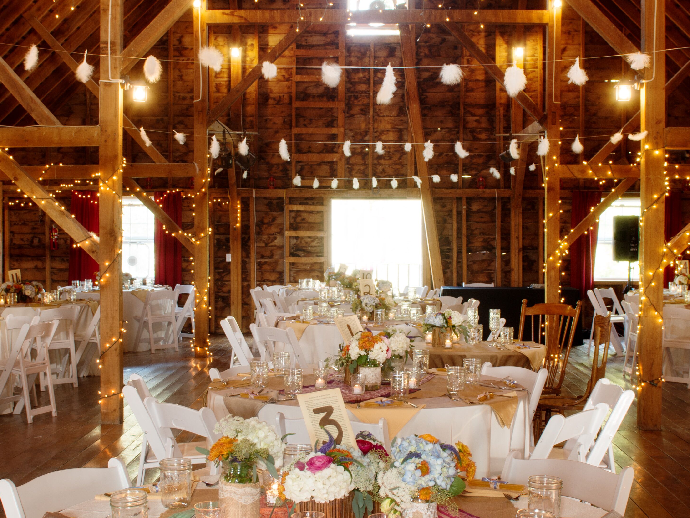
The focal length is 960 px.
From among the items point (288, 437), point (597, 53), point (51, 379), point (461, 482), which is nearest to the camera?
point (461, 482)

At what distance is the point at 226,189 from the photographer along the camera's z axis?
50.8ft

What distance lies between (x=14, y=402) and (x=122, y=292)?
5.61ft

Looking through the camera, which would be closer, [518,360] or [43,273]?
[518,360]

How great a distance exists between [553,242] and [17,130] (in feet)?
20.2

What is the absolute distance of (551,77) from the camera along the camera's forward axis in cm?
1214

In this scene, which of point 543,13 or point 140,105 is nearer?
point 543,13

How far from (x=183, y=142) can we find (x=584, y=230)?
24.8 ft

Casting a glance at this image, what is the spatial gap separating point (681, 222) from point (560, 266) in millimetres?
4872

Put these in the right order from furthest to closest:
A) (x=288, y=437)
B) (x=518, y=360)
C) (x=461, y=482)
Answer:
1. (x=518, y=360)
2. (x=288, y=437)
3. (x=461, y=482)

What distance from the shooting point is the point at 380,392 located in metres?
5.22

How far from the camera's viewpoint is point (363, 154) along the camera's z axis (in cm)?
1618

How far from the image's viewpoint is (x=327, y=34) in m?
16.2

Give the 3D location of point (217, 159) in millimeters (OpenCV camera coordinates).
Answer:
(-1998, -1559, 15098)

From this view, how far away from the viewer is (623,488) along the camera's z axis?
308cm

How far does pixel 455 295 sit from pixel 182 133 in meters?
5.61

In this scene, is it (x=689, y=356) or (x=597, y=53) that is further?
(x=597, y=53)

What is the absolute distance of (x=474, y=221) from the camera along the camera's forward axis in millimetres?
16170

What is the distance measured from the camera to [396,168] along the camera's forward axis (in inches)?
637

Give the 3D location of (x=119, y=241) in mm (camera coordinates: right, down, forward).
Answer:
(-1997, -152, 8530)

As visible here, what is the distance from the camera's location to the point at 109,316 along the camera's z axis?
8484 mm

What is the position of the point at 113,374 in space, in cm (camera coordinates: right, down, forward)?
(-204, 102, 845)

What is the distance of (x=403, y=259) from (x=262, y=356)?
9.89 metres
